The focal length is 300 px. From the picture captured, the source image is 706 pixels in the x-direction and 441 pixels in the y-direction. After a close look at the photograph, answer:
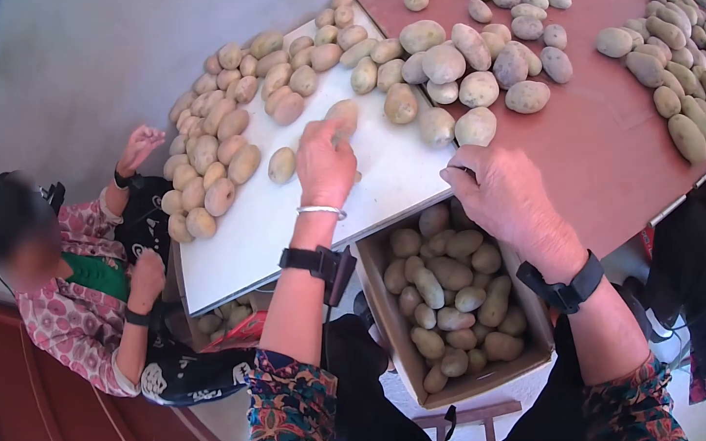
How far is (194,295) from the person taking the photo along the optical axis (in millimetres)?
539

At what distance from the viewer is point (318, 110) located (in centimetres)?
53.6

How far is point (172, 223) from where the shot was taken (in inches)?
21.12

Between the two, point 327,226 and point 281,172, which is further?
point 281,172

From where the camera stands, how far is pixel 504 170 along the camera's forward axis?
22.2 cm

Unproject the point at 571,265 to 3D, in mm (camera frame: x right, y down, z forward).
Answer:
(174, 37, 191)

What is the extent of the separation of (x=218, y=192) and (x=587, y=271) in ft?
1.806

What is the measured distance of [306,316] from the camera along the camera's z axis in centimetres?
30.3

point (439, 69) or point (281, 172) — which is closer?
point (439, 69)

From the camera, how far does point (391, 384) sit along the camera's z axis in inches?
28.61

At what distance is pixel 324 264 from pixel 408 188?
177 millimetres

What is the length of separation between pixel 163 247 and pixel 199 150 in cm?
41.1

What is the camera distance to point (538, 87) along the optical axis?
340 millimetres

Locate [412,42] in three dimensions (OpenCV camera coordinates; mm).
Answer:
(88, -291, 419)

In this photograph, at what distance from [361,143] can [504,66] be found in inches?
10.30

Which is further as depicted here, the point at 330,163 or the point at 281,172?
the point at 281,172

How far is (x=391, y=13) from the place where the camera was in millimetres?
529

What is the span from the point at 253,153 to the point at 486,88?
0.420 meters

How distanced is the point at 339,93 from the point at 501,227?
414 millimetres

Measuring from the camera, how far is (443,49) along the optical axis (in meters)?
0.365

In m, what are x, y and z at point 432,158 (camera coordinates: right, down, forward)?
(0.115, -0.091, 0.422)
